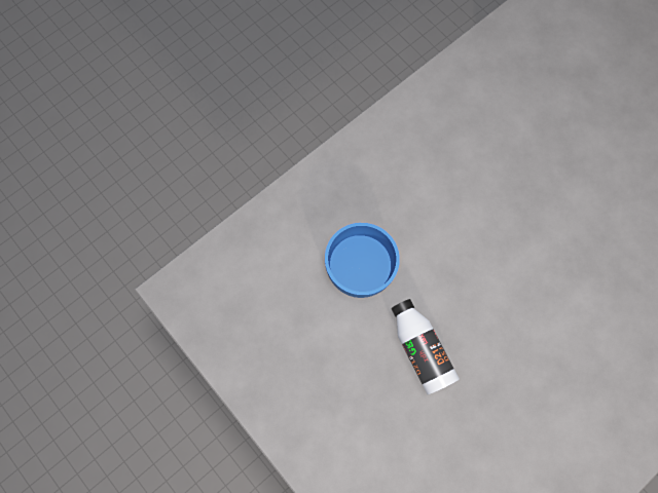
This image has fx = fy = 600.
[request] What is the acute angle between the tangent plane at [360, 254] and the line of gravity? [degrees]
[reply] 90
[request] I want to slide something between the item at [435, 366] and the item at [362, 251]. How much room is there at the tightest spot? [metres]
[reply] 0.027
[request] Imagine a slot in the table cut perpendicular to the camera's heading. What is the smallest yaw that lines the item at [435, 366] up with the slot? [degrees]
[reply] 65
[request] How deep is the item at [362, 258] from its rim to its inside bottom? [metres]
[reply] 0.037
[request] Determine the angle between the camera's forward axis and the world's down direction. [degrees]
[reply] 16
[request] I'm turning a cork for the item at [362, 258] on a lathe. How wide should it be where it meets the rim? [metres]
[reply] 0.094
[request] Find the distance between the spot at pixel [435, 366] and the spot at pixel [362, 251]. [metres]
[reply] 0.195
